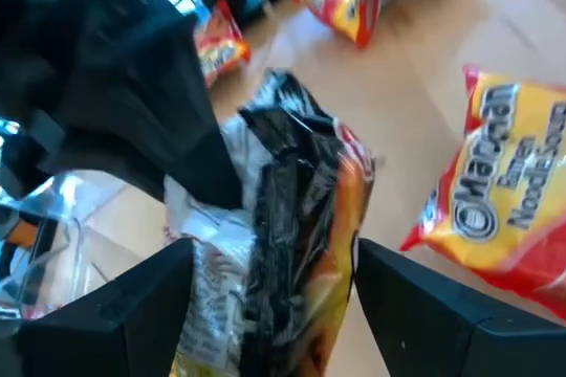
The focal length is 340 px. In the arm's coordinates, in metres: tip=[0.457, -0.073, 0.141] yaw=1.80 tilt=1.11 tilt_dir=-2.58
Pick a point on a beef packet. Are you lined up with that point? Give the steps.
Beef packet: pixel (275, 258)
Going straight down, the gripper lands at: (387, 344)
Offset right in the picture ≈ 0.009 m (measured parallel to the ground, though from here the point appears left of the landing spot)
Offset up in the picture ≈ -0.012 m (measured parallel to the ground, though from here the point appears above the landing spot)
Picture right, in the arm's axes = (cos(yaw), sin(yaw)) = (cos(1.80), sin(1.80)) = (-0.227, 0.974)
Picture up, in the arm's axes = (-sin(yaw), cos(yaw)) = (-0.974, -0.227)
Move = offset right × picture right + offset up × picture up = 0.009 × (-0.227, 0.974) + (-0.012) × (-0.974, -0.227) = (0.010, 0.011) m
Target = tip + move = (0.457, -0.073) + (0.010, 0.011) = (0.467, -0.062) m
Length of the move = √(0.010² + 0.011²) = 0.015 m
Lined up (within 0.02 m)? 0.015 < 0.02, so yes
